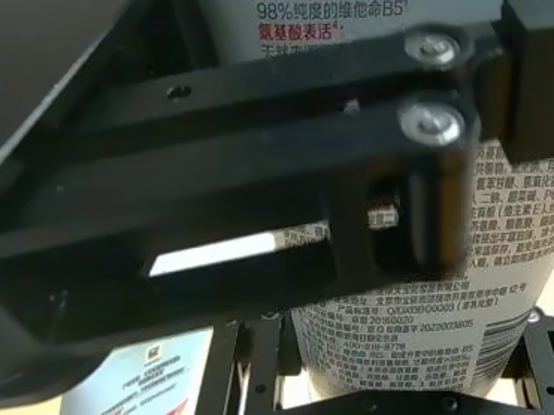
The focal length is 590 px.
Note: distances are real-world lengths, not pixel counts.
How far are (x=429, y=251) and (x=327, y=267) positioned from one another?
0.036ft

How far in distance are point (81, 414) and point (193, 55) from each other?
204mm

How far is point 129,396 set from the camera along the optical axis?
25.7 centimetres

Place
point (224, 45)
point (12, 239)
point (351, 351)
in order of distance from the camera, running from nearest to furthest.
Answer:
point (12, 239)
point (224, 45)
point (351, 351)

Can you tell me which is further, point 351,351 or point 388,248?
point 351,351

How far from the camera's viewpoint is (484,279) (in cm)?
10.1

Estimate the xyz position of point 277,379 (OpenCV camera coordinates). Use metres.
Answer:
(0.000, 0.039, 0.140)

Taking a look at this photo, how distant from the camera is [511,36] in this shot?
0.185 ft

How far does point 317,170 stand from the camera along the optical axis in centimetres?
5.4

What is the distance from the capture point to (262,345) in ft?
0.481

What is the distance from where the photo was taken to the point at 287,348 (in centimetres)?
14.6

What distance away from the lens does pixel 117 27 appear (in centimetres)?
6.5

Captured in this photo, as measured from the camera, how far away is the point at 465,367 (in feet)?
0.403

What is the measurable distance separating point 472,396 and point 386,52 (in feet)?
0.293

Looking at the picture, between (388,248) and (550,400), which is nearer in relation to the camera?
(388,248)

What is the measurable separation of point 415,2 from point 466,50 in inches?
0.44

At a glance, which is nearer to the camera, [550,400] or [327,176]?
[327,176]

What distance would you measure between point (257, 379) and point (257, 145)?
0.094 meters

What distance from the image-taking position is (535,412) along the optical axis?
0.386ft

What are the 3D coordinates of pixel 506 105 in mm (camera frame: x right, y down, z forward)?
(25, -11, 61)

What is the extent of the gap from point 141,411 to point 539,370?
18.5 cm

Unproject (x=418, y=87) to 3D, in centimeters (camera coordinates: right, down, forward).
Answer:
(1.4, -1.2, 5.8)

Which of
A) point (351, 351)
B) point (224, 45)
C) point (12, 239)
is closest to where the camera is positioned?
point (12, 239)
